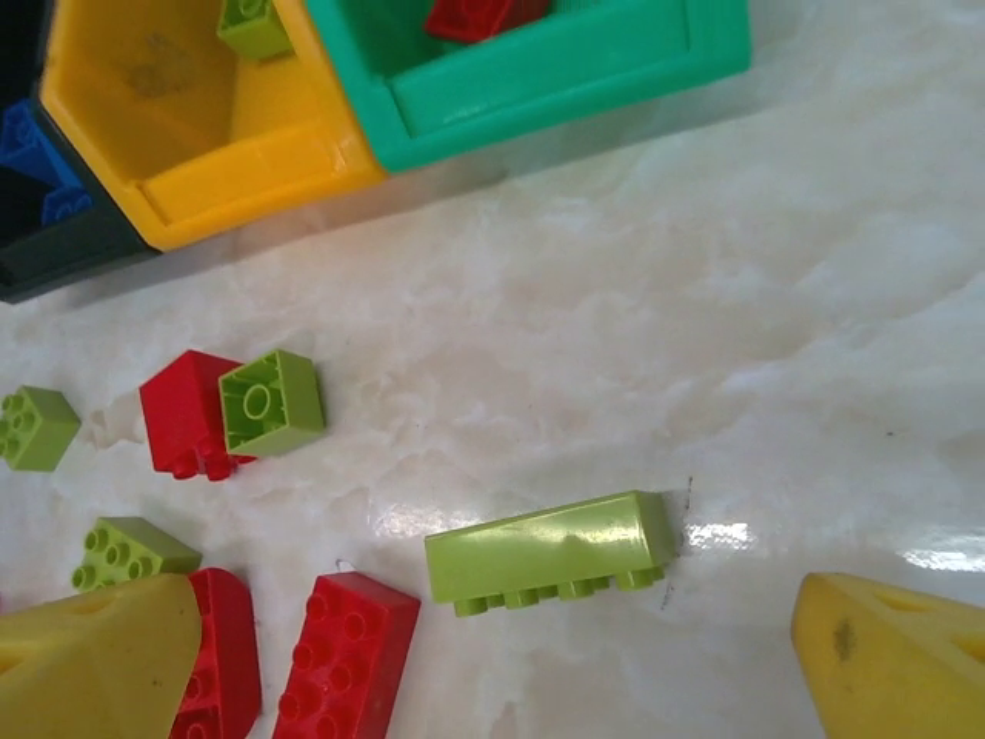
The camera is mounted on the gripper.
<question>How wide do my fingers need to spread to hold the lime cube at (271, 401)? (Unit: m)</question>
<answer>roughly 0.038 meters</answer>
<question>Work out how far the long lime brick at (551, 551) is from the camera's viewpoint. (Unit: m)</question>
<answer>About 0.158 meters.</answer>
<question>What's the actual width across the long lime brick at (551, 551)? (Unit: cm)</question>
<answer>About 2.4 centimeters, judging by the image.</answer>
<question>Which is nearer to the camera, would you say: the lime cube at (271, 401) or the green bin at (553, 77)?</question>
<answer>The green bin is nearer the lens.</answer>
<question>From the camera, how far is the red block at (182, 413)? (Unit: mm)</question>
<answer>The depth is 231 millimeters.</answer>
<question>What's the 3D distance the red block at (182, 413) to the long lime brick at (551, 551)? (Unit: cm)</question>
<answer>It comes to 15.6 centimeters.</answer>
